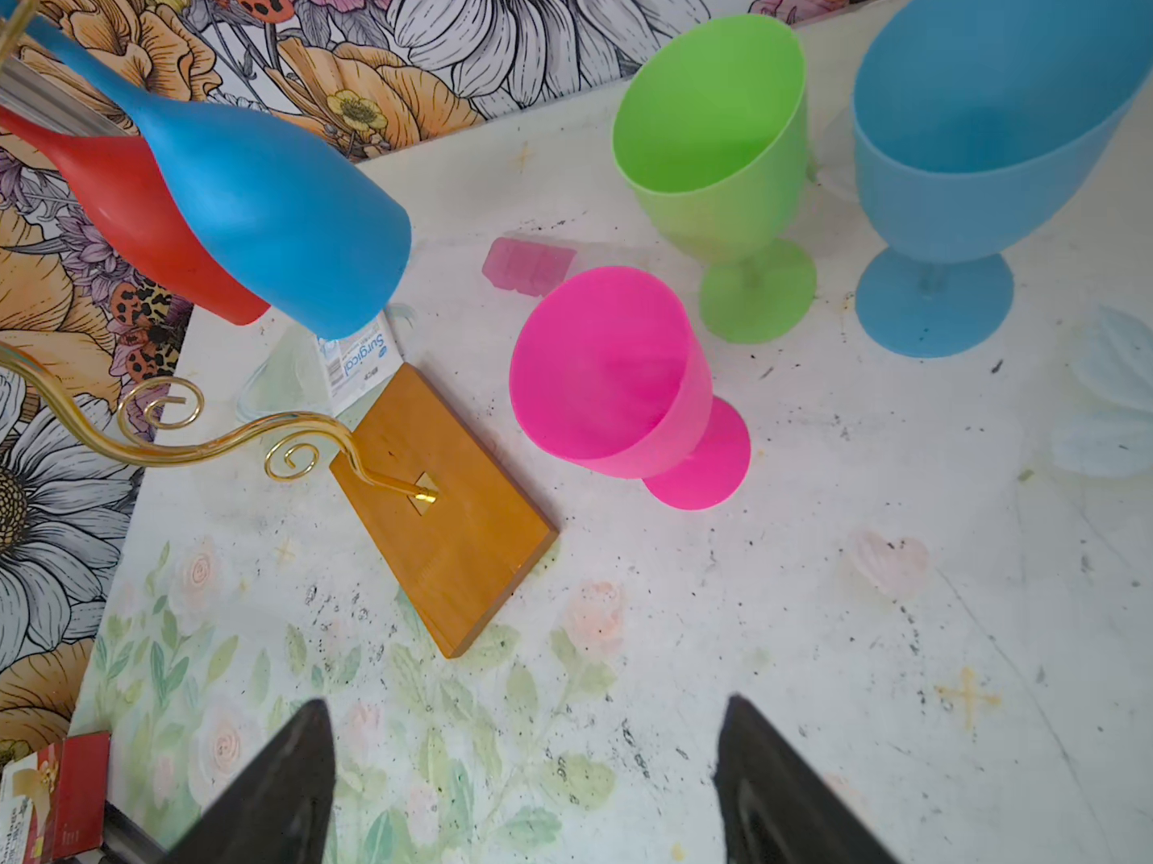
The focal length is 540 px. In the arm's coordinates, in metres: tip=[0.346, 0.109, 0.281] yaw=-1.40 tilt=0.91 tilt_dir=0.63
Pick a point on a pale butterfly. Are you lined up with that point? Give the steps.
Pale butterfly: at (1122, 342)
Going straight down, the gripper lands at: (758, 644)
Gap right in the picture ≈ 0.189 m
Gap up in the picture ≈ 0.140 m
Picture right, in the arm's axes = (cos(yaw), sin(yaw)) = (cos(-1.40), sin(-1.40)) = (0.170, -0.985)
Picture up, in the arm's axes = (-sin(yaw), cos(yaw)) = (0.985, 0.170)
Move = gap right × picture right + gap up × picture up = 0.189 × (0.170, -0.985) + 0.140 × (0.985, 0.170) = (0.170, -0.162) m
Goal = tip + move = (0.346, 0.109) + (0.170, -0.162) = (0.516, -0.053) m
Length of the move = √(0.170² + (-0.162)²) = 0.235 m
Lined up (within 0.02 m)? 0.235 ≥ 0.02, so no
